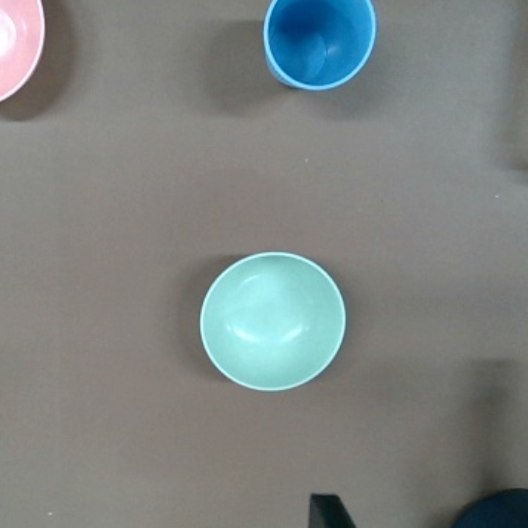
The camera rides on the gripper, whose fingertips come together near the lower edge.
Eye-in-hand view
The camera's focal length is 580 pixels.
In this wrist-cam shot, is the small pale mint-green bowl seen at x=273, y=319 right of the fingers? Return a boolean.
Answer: True
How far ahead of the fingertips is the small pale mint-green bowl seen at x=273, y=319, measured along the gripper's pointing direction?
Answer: Approx. 41.8 centimetres
